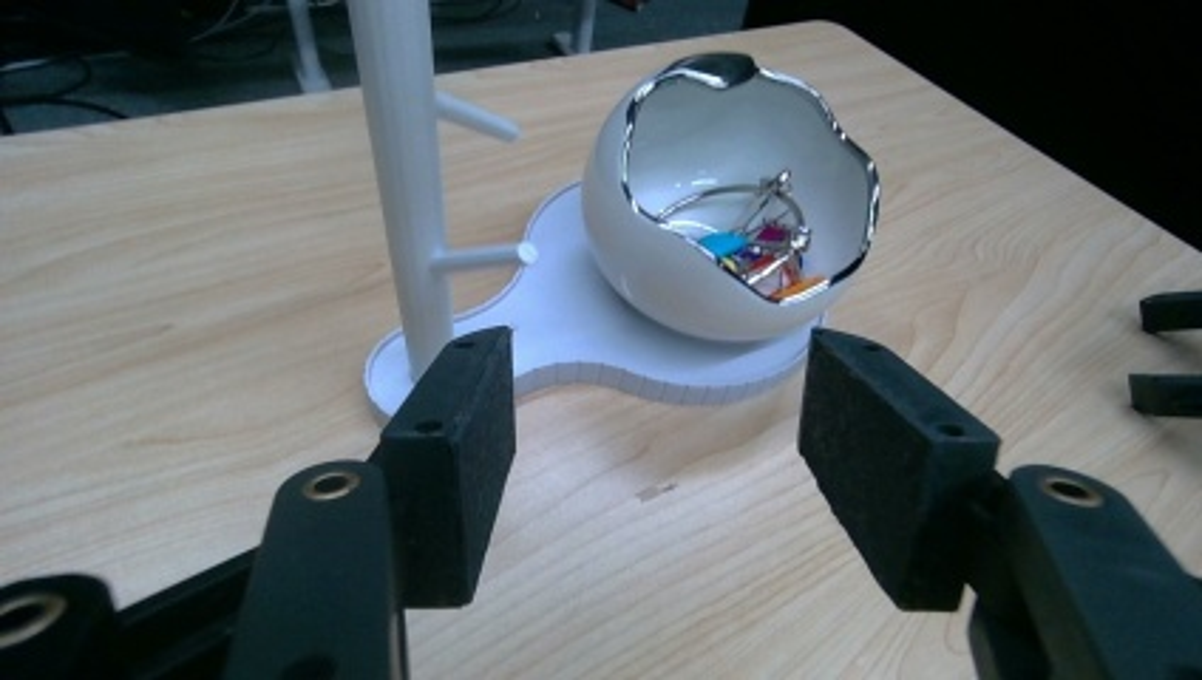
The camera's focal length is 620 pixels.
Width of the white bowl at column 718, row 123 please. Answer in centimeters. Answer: Just about 12.7 cm.
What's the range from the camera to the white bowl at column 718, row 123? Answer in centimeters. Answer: The depth is 31.5 cm.
